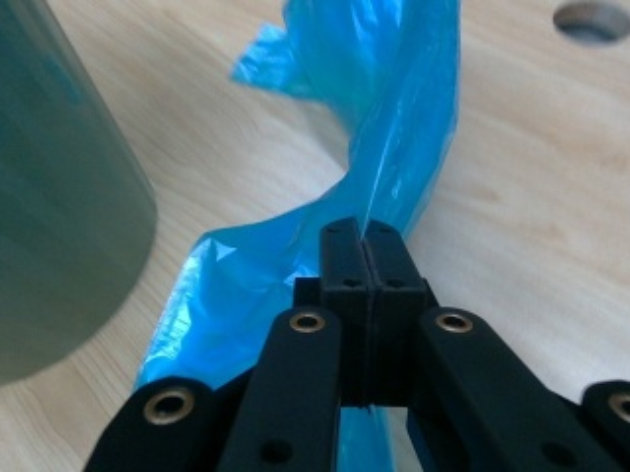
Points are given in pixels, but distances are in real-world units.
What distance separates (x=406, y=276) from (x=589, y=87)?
0.258 metres

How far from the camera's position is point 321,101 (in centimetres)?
28.1

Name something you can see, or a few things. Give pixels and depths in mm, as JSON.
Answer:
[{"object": "bag", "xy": [388, 126], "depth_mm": 130}]

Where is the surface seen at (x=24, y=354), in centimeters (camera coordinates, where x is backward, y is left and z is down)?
(-19.6, 13.5, 5.6)

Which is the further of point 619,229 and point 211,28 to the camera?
point 211,28

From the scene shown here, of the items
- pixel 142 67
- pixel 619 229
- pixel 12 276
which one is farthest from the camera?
pixel 142 67

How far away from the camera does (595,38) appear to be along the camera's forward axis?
287 millimetres

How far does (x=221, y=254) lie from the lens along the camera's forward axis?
217 millimetres

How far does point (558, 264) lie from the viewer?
0.212 metres

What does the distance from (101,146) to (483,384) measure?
0.603 ft

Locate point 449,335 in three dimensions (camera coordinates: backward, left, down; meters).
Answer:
(-0.069, -0.022, 0.016)

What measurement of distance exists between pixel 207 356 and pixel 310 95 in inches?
7.15

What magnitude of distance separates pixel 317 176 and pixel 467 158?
0.088 meters

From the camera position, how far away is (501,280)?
212mm

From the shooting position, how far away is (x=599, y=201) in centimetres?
22.6

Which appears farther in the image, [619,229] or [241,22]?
[241,22]

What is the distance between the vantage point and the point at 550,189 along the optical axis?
233mm

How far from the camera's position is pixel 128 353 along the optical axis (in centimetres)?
21.4
